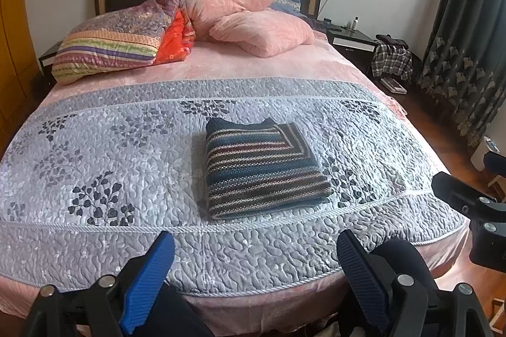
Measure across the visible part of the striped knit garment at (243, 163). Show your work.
True span ≈ 26.1 cm
Edges: (205, 170), (313, 152)
Apparent span = √((313 - 205)² + (170 - 152)²) = 109 px
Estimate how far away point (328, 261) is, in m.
0.423
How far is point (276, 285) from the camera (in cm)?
40.1
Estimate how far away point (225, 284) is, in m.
0.398
